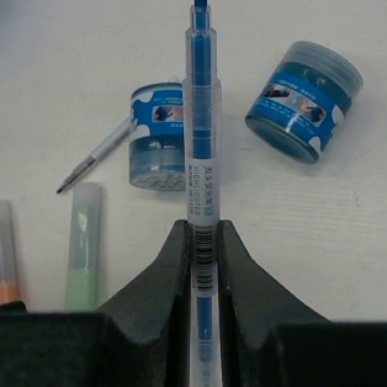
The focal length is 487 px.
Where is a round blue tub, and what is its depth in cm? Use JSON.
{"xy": [302, 101], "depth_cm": 33.9}
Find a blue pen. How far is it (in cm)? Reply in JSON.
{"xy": [201, 144], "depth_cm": 12.8}
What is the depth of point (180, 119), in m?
0.356
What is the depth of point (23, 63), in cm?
46.7
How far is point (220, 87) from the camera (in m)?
0.410
